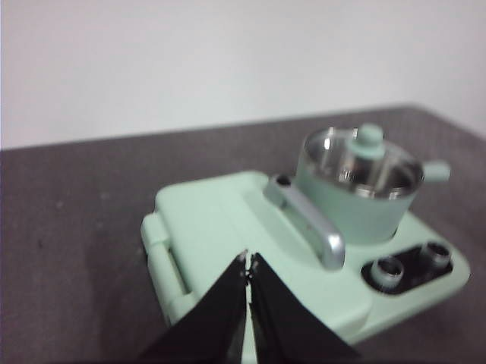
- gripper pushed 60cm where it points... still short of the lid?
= no
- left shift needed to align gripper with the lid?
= no
